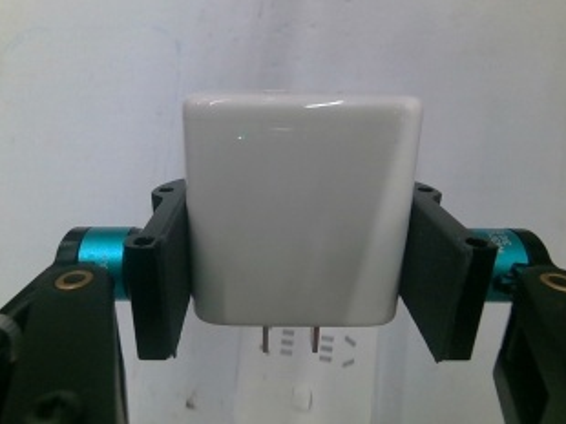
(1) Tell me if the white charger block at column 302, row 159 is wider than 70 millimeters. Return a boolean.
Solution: false
